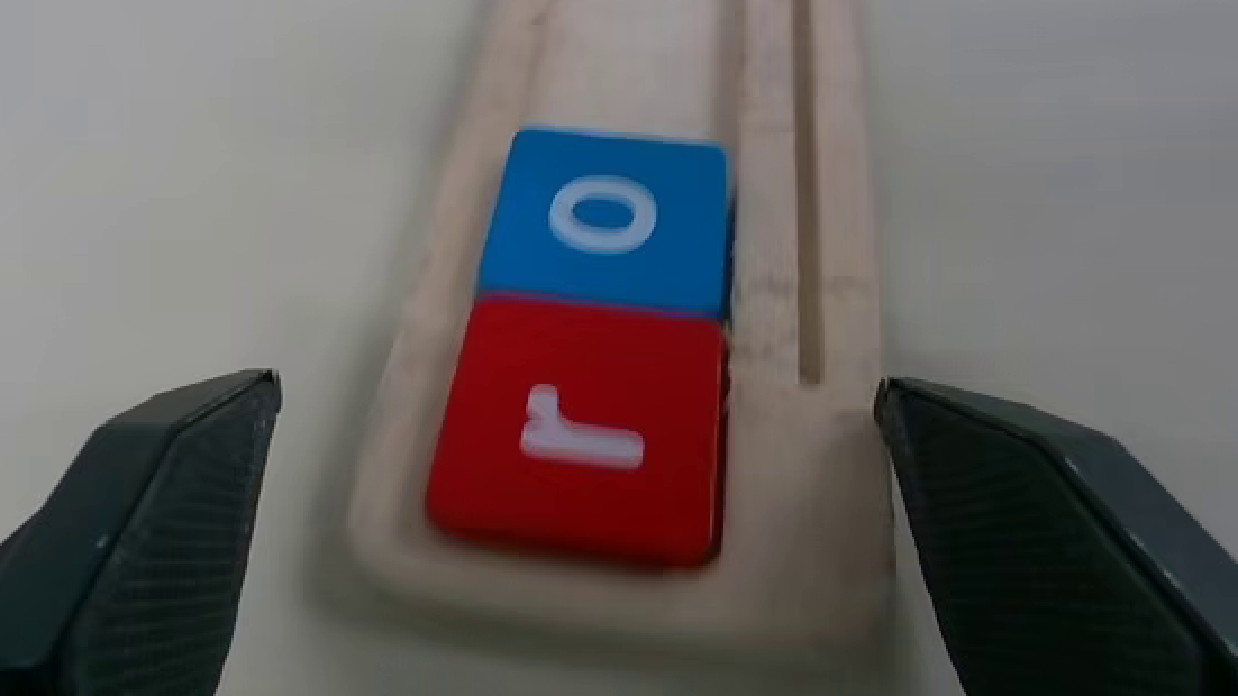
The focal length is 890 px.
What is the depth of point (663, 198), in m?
0.117
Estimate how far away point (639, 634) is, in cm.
10.0
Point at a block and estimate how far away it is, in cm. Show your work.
Position in the image: (580, 416)
Edge pixels: (446, 413), (720, 447)
Apparent span = √((720 − 446)² + (447 − 413)²) = 276 px
Actual span ≈ 3.0 cm
Distance = focal length × actual span ÷ apparent span = 890 × 3.0 ÷ 276 = 9.7 cm
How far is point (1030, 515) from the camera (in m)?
0.071
